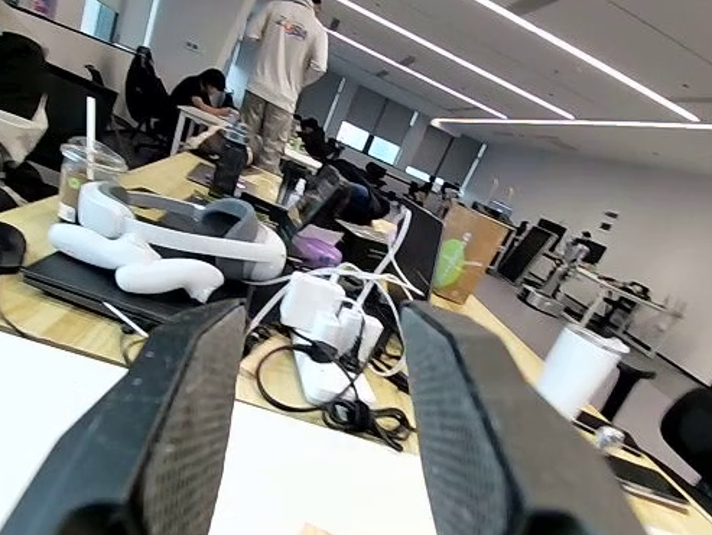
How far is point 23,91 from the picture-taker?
2.621 ft

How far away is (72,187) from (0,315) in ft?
0.955

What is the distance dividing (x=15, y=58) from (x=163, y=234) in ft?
1.779

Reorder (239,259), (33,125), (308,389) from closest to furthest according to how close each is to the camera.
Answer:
(308,389) < (239,259) < (33,125)

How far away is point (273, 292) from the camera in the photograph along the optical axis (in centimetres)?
69.3

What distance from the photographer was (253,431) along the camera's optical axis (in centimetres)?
41.7

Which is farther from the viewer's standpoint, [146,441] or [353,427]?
[353,427]

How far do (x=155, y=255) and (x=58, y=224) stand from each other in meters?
0.119

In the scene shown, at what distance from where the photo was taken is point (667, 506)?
671 millimetres

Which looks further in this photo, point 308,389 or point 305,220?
point 305,220

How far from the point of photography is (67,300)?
494 millimetres

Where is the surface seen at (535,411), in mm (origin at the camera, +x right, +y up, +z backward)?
(25, -20, -62)

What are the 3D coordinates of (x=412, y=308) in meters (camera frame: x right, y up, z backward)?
(0.012, -0.009, -0.094)

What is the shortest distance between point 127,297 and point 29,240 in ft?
0.685

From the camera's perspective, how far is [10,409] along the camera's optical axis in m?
0.319

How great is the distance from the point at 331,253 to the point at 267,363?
0.525 m

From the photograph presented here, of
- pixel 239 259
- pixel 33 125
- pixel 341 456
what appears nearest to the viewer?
pixel 341 456

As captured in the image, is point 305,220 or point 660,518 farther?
point 305,220

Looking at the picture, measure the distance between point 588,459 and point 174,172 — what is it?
149.9 centimetres

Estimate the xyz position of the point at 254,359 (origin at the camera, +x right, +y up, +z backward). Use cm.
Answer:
(-13.2, -11.9, -55.4)

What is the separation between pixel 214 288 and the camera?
0.573 meters

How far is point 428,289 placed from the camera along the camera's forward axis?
0.789 m

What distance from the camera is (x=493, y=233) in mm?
1354
